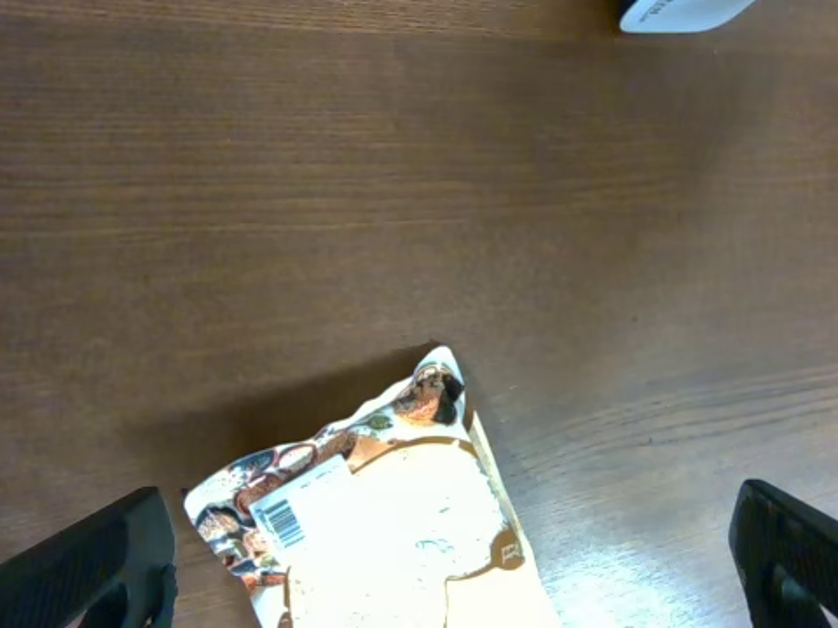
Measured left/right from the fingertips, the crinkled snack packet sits 0.051 metres to the left.
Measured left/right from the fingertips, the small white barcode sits 0.084 metres to the left.
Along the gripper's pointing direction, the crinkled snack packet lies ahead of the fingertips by 0.141 metres.
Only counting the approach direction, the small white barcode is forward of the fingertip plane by 0.129 metres.
